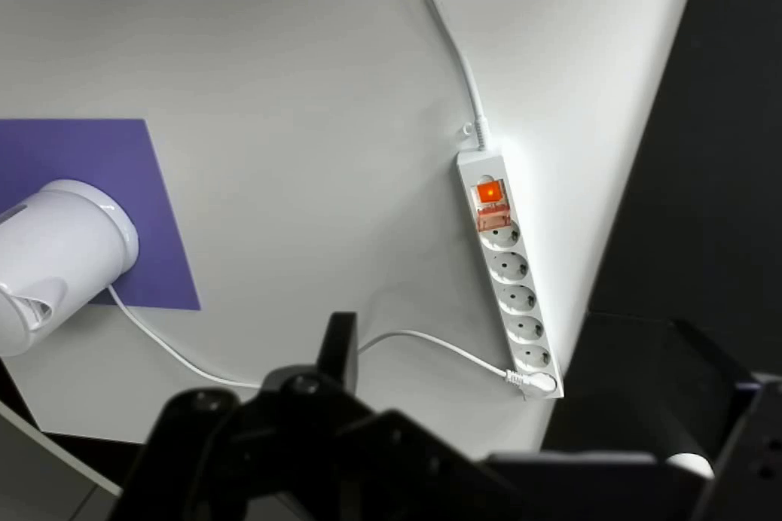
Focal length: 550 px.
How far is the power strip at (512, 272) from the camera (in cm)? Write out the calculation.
True span ≈ 4.5 cm
Opposite edges: (490, 279), (530, 268)
Span in pixels = √((530 - 490)² + (279 - 268)²) = 41 px
Distance from the camera = focal length · true span / span in pixels = 550 · 4.5 / 41 = 60.4 cm
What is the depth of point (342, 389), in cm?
11.6
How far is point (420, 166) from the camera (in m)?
0.59
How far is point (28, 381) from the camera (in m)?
0.89
